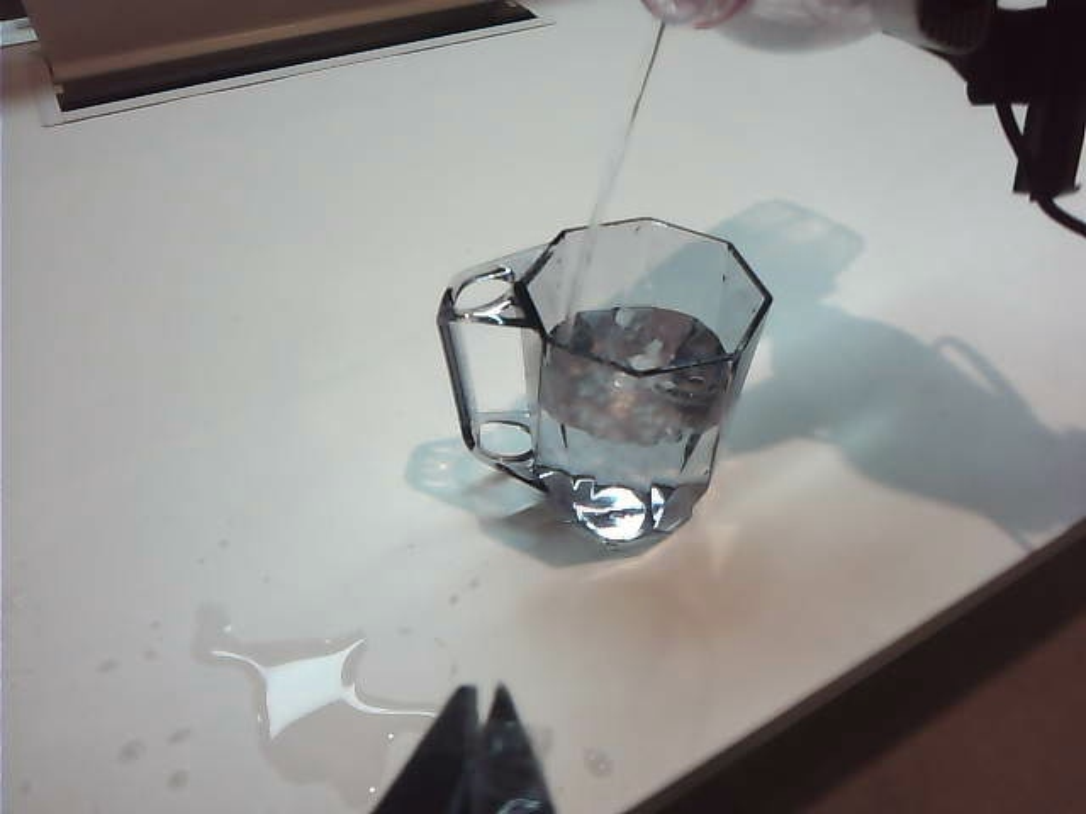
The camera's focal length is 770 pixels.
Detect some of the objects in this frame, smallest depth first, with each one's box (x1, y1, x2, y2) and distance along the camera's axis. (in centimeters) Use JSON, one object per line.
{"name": "water puddle", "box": [193, 607, 453, 811], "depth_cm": 25.3}
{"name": "clear glass mug", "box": [438, 219, 772, 548], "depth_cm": 29.1}

